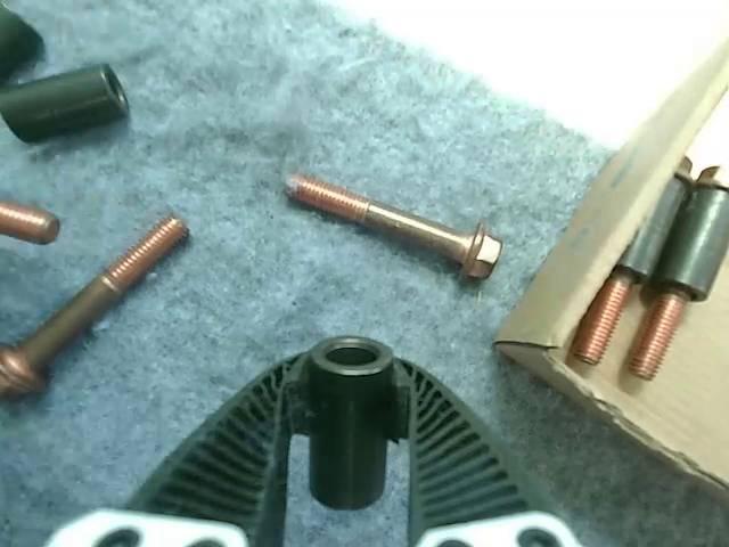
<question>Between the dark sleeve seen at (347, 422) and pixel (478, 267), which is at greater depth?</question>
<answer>Pixel (478, 267).</answer>
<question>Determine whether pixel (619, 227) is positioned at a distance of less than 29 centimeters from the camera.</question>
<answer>Yep.</answer>
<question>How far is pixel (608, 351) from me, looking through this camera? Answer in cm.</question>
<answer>17.6 centimeters.</answer>
